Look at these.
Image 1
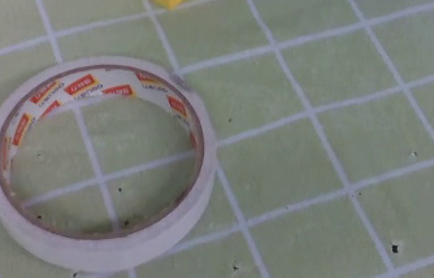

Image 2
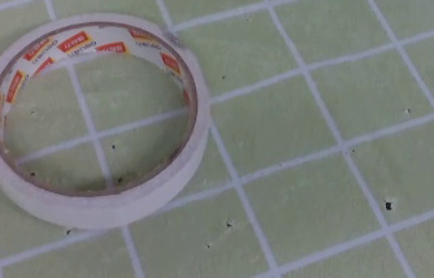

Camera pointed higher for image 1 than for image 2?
yes
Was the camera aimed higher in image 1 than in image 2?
yes
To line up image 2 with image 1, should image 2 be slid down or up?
down
